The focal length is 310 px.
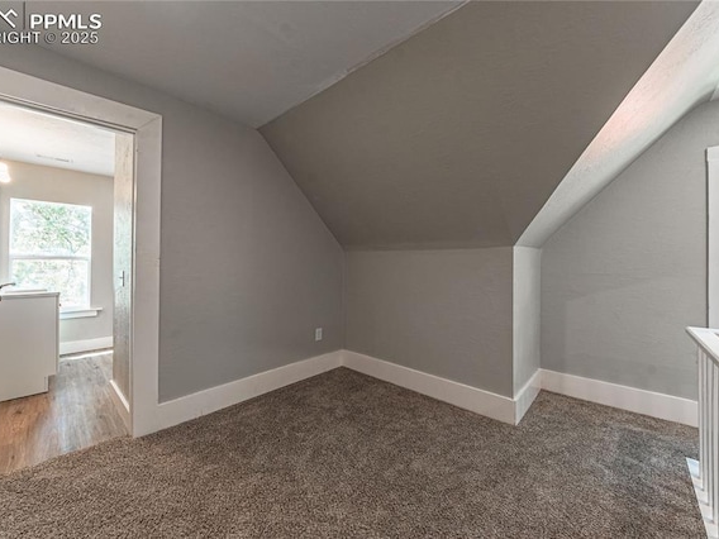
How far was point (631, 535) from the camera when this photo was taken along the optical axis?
1327 millimetres

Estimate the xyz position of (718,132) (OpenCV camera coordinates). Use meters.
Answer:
(2.45, -0.94, 2.22)

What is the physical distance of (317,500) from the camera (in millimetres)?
1443

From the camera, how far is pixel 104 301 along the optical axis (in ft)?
13.0

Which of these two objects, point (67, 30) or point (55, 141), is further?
point (55, 141)

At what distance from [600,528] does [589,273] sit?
187 cm

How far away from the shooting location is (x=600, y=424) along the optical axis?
2.23 m

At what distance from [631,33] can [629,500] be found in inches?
80.1

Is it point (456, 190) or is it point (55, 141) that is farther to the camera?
point (55, 141)

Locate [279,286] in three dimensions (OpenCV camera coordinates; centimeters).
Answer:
(-73, 15, 276)

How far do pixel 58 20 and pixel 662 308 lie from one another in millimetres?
4047

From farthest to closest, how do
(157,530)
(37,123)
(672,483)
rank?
(37,123), (672,483), (157,530)

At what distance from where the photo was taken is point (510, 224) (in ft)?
6.95

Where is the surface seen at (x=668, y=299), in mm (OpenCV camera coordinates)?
(2257, 218, 2365)

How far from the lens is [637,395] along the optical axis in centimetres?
244

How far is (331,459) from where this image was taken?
1746 millimetres

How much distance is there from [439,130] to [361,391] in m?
2.10

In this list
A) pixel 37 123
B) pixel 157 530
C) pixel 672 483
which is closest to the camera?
pixel 157 530

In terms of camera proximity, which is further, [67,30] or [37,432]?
[37,432]

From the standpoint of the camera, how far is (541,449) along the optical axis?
1.90 m

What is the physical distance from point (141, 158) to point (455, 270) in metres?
2.35

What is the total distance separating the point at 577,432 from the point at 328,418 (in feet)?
5.47

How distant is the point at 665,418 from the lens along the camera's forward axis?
234 centimetres
